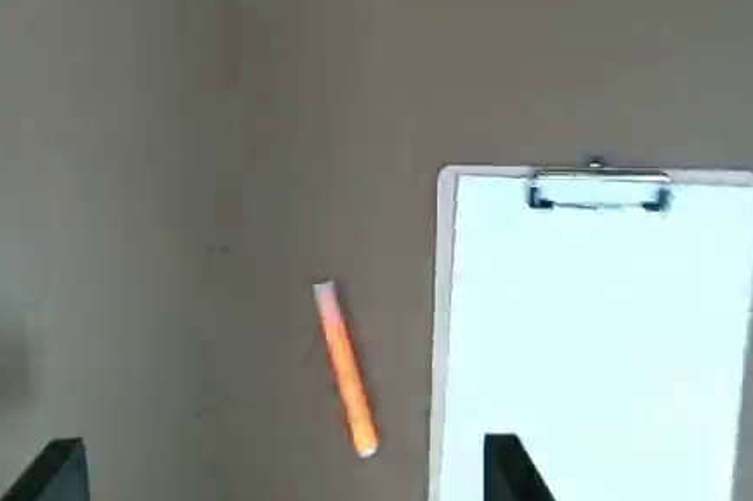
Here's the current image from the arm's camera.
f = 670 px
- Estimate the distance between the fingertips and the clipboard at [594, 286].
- 37.9 cm.
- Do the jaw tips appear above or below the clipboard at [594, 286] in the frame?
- Below.
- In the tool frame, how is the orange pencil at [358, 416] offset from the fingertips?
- 2.9 cm right, then 14.1 cm down, then 32.5 cm forward.
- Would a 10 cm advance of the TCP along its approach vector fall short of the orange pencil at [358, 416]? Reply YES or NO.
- YES.
